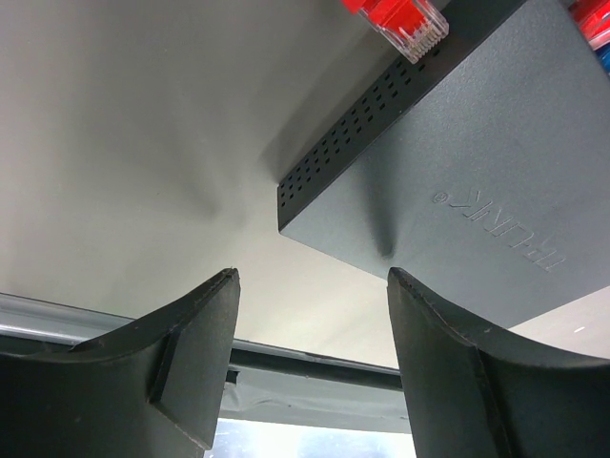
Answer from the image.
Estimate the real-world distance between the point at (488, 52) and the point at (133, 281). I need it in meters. The distance is about 0.185 m.
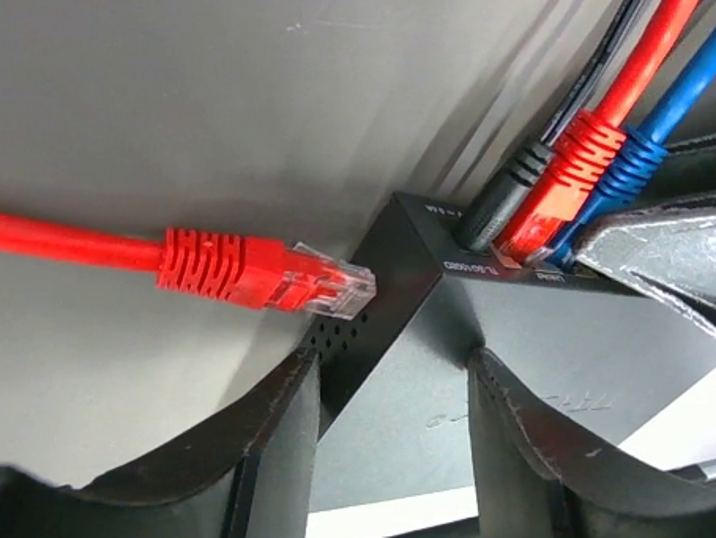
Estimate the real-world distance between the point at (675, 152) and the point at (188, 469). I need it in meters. The distance is about 0.130 m.
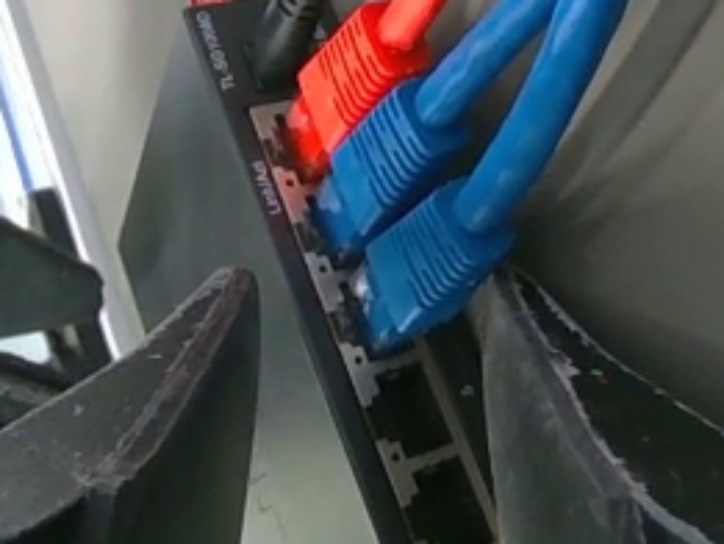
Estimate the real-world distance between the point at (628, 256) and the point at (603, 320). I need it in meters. The distance is about 0.012 m.
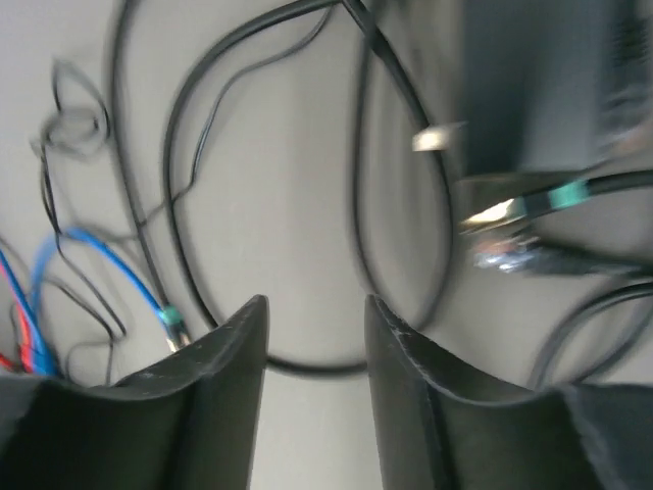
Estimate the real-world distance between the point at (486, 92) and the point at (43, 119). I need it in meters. The distance is about 0.316 m.
